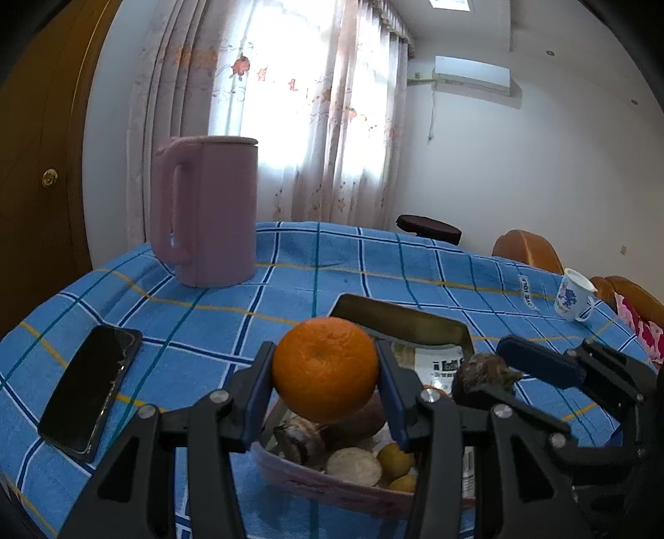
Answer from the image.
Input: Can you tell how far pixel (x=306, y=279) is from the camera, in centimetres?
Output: The range from the camera to pixel (x=306, y=279) is 39.4 centimetres.
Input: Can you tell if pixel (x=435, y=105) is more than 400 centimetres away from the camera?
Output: no
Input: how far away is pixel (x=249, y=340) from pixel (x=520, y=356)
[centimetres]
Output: The direct distance between pixel (x=520, y=356) and pixel (x=249, y=340) works out to 23.3 centimetres.
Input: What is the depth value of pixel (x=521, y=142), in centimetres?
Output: Pixel (x=521, y=142) has a depth from the camera of 161.9 centimetres.
